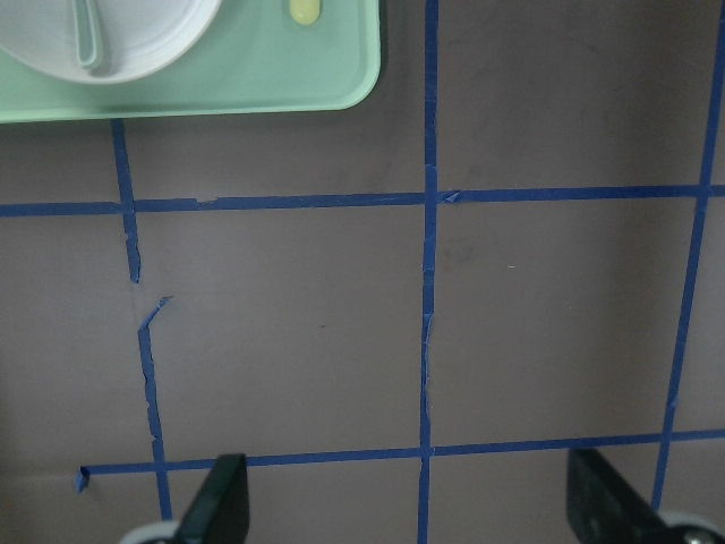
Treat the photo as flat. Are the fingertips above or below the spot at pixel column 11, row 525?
above
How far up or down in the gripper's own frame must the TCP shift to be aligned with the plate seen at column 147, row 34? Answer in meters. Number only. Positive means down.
-0.207
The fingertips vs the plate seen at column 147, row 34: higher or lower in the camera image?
lower
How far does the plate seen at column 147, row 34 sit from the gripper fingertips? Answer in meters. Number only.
0.360
